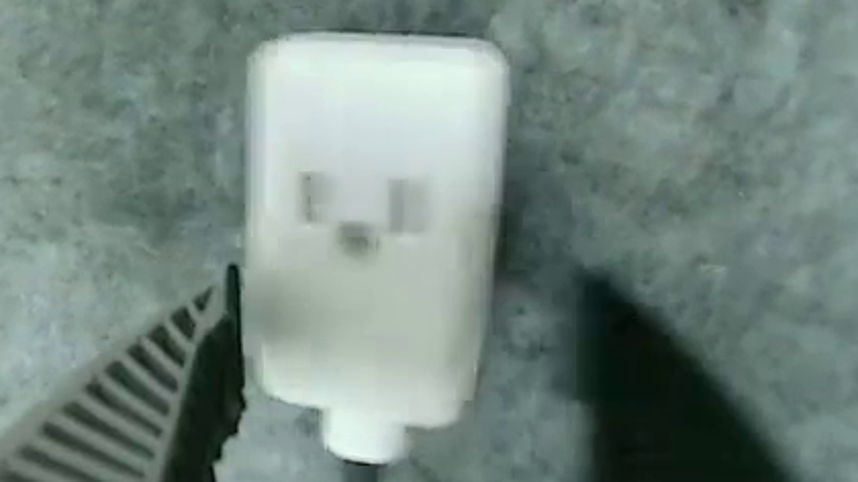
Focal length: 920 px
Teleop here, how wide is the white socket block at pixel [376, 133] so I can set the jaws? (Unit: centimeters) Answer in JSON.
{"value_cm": 3.1}

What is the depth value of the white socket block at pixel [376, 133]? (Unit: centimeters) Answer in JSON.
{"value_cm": 11.0}

